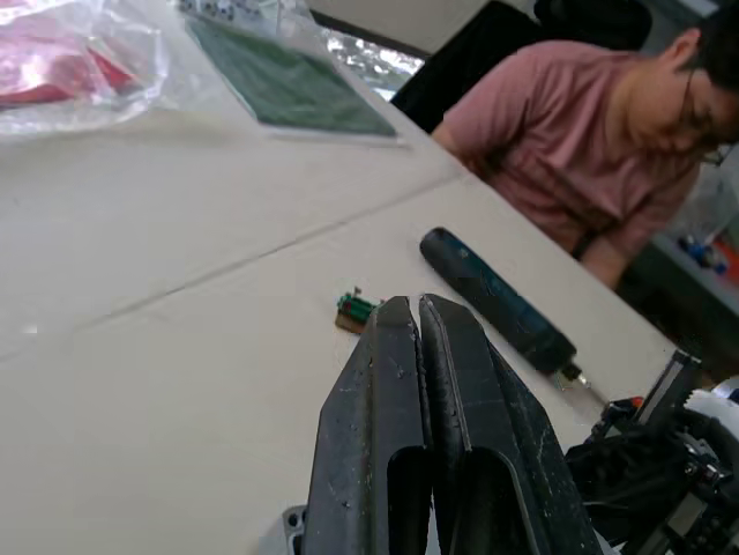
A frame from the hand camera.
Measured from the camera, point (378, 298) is 37.0 cm away.
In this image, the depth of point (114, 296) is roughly 25.7 cm.
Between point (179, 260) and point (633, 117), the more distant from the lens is point (633, 117).
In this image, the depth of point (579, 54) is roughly 81.6 cm.
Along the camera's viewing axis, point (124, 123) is 36.3 cm out.
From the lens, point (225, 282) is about 30.4 cm away.
